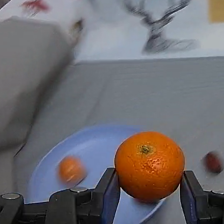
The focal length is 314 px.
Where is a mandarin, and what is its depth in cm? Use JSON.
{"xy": [149, 165], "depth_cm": 13.1}
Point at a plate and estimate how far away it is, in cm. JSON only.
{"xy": [54, 158], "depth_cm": 45.1}
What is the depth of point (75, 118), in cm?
55.7
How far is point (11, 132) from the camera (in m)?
0.478
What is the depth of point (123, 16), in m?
0.773
